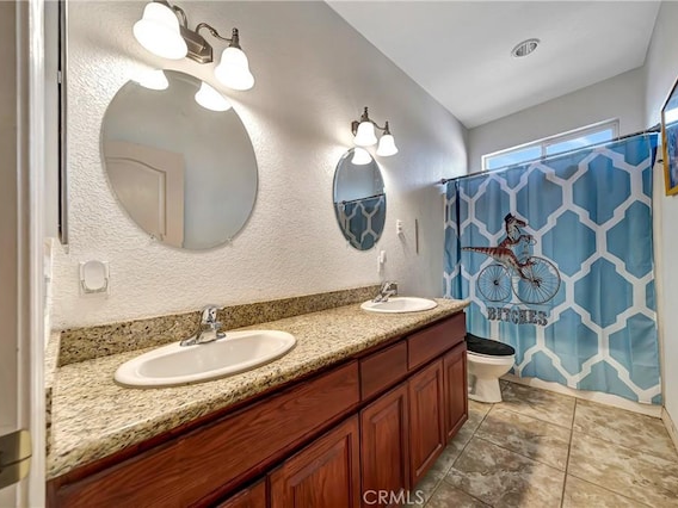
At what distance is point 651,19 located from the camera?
1663 millimetres

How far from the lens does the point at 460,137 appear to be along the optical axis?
292 centimetres

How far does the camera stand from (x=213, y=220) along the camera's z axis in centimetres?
115

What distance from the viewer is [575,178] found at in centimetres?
197

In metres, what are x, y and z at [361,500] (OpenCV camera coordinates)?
(0.08, 0.83, 0.93)

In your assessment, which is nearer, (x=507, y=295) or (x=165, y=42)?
(x=165, y=42)

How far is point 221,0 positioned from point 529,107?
2796 millimetres

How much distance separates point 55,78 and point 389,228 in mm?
1711

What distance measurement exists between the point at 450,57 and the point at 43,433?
266 centimetres

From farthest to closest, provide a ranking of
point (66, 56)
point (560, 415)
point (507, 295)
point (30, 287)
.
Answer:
point (507, 295), point (560, 415), point (66, 56), point (30, 287)

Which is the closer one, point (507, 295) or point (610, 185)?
point (610, 185)

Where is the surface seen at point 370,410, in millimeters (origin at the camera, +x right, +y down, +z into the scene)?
(115, 552, 969)

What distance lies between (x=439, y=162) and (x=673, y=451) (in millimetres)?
2395

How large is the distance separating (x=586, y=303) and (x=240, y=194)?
2403 millimetres

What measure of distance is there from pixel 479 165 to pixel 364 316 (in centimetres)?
259

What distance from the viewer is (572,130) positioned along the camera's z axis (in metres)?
2.41

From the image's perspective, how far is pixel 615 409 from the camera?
183cm

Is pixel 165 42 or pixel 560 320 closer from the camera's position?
pixel 165 42

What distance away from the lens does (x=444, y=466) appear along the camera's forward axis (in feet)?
4.63

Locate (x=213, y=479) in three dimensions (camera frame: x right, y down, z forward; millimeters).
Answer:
(-265, 480, 595)

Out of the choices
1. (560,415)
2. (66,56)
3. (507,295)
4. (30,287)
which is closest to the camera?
(30,287)

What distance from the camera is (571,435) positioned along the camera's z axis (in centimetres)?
159

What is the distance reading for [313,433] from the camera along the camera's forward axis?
79 cm
